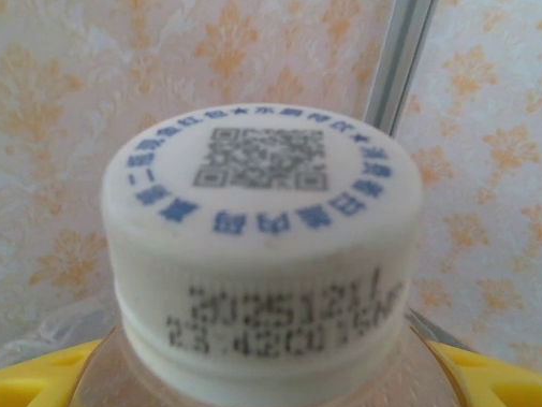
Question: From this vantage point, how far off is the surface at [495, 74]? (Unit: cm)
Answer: ~44.8 cm.

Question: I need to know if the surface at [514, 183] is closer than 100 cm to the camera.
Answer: Yes.

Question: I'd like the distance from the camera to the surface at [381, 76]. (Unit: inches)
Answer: ~19.6 in.

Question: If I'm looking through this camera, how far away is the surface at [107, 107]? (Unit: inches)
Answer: ~10.0 in.

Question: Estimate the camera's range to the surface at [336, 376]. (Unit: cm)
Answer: ~6.3 cm.

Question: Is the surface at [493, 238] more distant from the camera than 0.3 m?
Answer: Yes.

